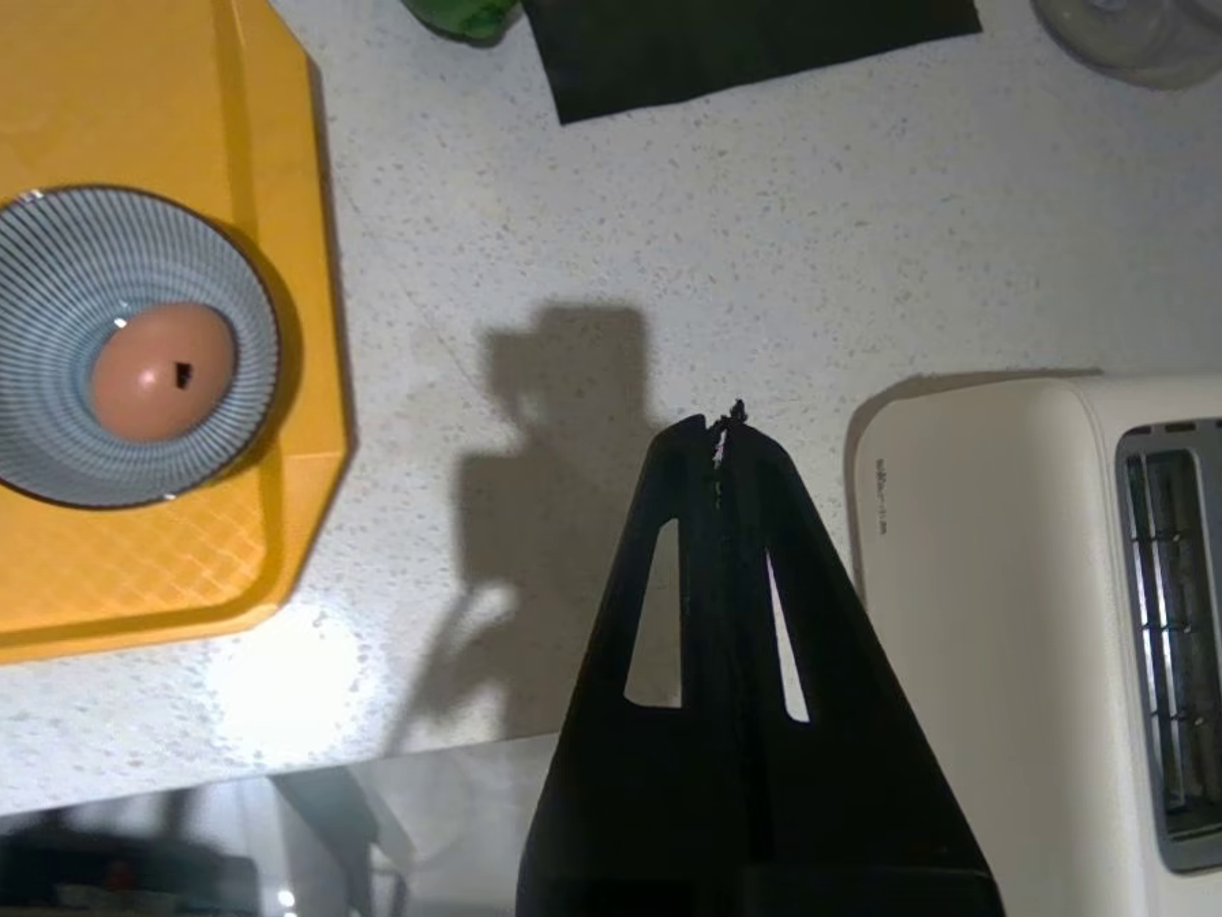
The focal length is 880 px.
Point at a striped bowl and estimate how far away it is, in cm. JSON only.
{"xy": [87, 254], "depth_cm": 33.0}
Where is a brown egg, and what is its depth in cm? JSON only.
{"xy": [167, 359], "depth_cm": 32.5}
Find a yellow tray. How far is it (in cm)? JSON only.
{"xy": [142, 93], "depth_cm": 37.3}
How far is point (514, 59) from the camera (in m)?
0.41
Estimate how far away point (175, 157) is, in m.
0.37
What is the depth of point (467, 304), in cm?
40.2
